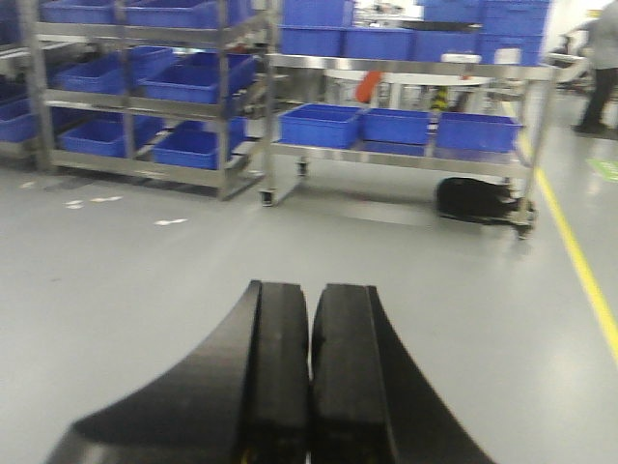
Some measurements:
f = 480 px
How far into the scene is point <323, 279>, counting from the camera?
~2.00 m
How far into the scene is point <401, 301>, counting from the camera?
~1.86 m
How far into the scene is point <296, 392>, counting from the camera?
~0.08 m
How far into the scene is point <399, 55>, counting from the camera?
~2.41 m
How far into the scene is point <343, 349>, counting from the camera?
~0.09 m
